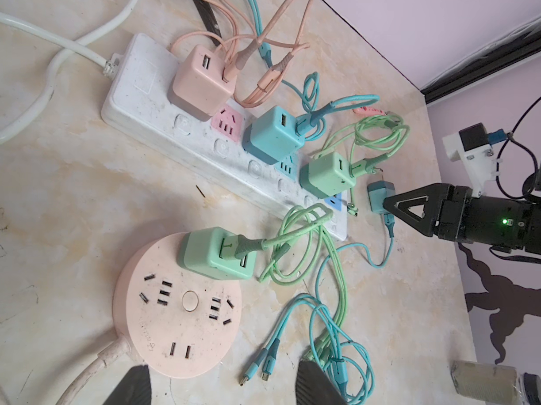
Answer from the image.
estimated 3D distance, the spot at x=386, y=42 to the spot at x=416, y=95: 0.152 meters
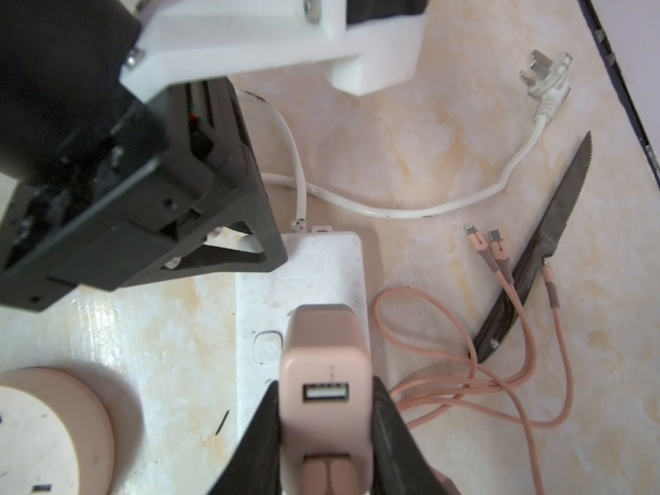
estimated 3D distance, the spot at x=170, y=190 to the spot at x=372, y=50: 0.071 meters
